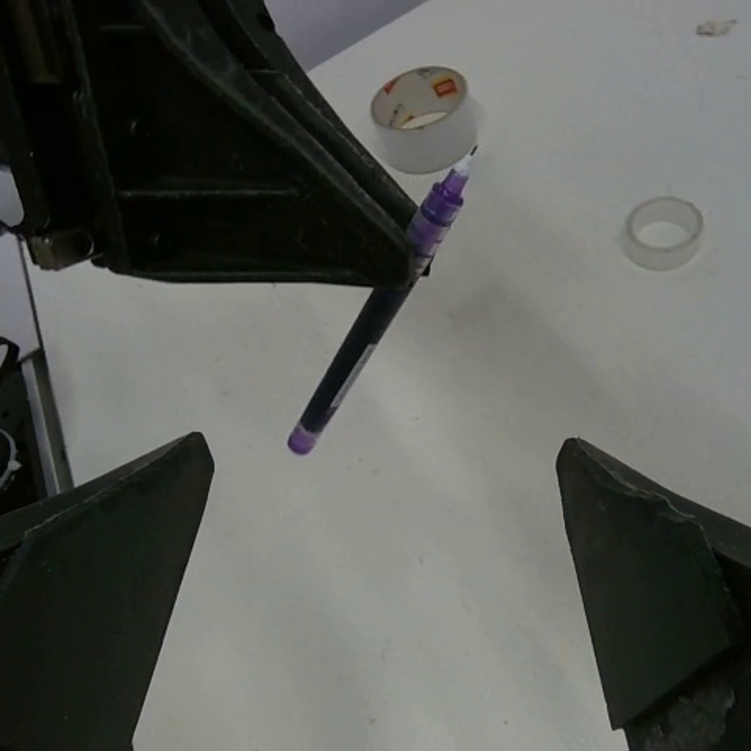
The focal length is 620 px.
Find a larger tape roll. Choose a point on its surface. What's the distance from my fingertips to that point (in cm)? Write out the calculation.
Where the fingertips would meet: at (382, 452), depth ≈ 14.9 cm
Larger tape roll: at (424, 147), depth ≈ 50.5 cm
Ahead = object depth − fingertip depth = 50.5 − 14.9 = 35.6 cm
Right of the fingertips ≈ 1.9 cm
Down from the fingertips ≈ -21.2 cm
Total distance = √(ahead² + right² + down²) = √(35.6² + 1.9² + (-21.2)²) = 41.5 cm
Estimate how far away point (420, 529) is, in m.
0.375
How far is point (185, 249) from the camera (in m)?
0.174
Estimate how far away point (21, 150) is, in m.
0.154
